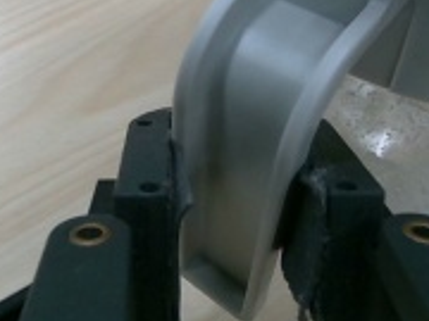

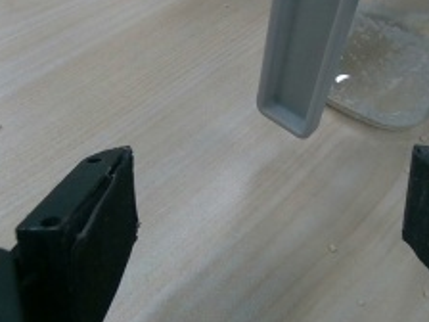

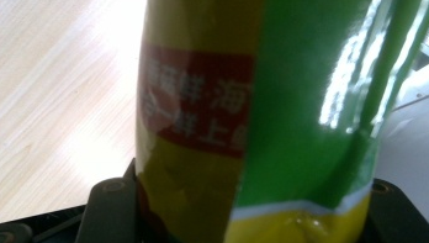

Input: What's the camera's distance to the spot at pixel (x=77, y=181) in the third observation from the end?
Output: approximately 16.7 centimeters
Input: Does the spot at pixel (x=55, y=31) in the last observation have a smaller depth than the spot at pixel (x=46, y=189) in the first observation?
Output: no
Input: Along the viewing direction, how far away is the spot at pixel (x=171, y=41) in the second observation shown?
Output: approximately 20.1 centimeters
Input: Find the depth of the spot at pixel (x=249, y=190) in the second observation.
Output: approximately 15.3 centimeters
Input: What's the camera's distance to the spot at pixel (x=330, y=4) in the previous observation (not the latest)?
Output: approximately 10.4 centimeters
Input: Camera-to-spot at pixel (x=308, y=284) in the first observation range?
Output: approximately 8.4 centimeters
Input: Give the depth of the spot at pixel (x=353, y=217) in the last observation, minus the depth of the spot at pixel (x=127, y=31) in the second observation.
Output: -14.5 centimeters
